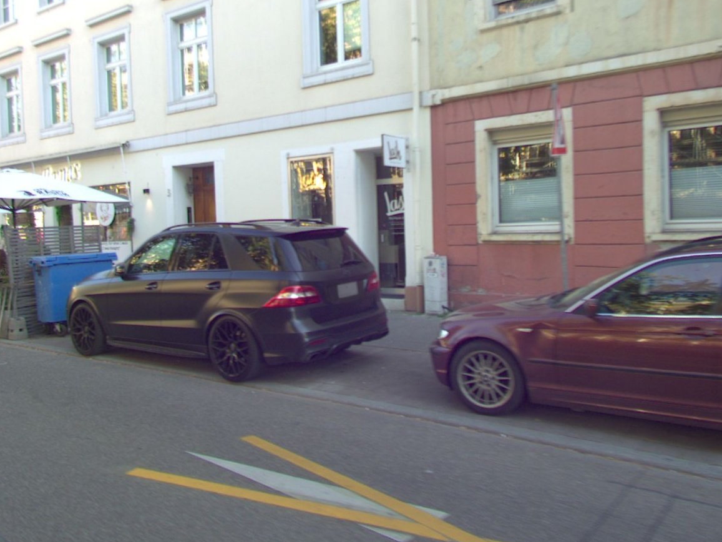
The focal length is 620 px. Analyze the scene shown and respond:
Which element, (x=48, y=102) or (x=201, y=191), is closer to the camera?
(x=201, y=191)

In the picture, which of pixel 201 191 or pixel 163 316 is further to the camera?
pixel 201 191

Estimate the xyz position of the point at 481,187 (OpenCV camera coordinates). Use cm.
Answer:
(190, -130, 1000)

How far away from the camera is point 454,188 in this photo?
10.3m

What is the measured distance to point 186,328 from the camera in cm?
712

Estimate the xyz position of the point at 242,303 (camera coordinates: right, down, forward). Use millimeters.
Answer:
(-1262, 329, 6536)

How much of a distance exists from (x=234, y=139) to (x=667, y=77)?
799cm

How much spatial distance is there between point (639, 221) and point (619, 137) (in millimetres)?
1154

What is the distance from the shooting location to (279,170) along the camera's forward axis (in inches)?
480

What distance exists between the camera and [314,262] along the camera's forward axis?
6598 millimetres

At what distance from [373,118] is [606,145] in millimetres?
3926

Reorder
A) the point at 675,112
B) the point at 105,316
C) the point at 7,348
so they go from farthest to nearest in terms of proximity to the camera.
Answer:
the point at 7,348 → the point at 675,112 → the point at 105,316

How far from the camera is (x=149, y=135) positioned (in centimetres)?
1424

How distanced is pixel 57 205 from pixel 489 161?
403 inches

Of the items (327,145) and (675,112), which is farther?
(327,145)

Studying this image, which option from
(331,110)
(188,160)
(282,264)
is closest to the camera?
(282,264)

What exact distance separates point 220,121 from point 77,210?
18.3ft

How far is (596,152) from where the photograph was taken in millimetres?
8947

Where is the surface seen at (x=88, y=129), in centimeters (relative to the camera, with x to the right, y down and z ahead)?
(-702, -353, 1542)

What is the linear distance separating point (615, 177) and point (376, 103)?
4.14 meters

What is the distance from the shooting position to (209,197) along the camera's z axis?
560 inches

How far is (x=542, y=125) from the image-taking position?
9606 millimetres

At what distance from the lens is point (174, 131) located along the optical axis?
13764 millimetres
